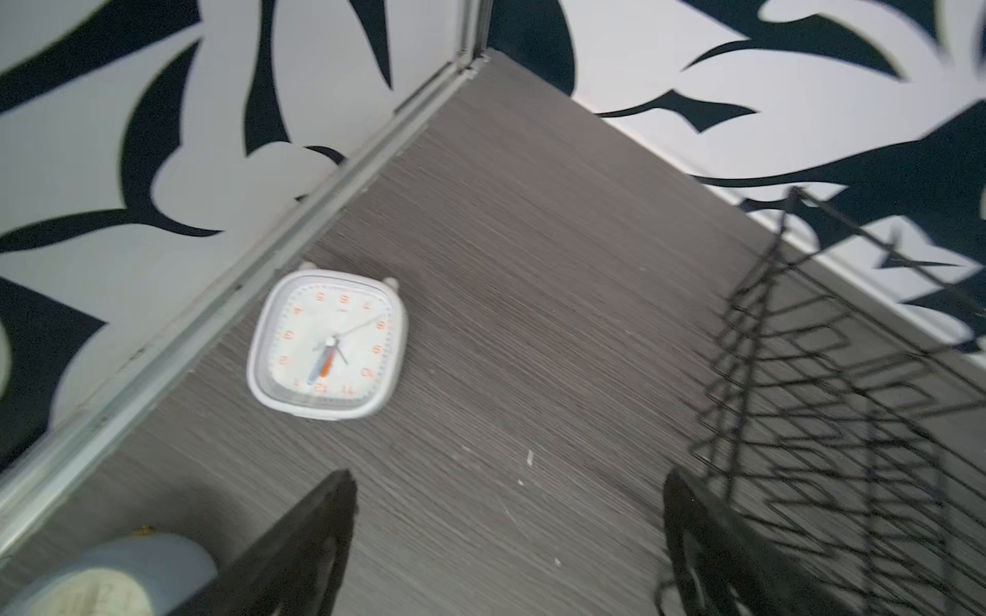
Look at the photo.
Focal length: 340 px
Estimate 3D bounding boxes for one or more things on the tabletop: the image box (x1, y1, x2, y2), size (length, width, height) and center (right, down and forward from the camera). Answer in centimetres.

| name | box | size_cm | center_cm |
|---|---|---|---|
| white alarm clock | [247, 268, 407, 420] | [9.5, 8.9, 4.8] | [-11.3, 2.7, 25.4] |

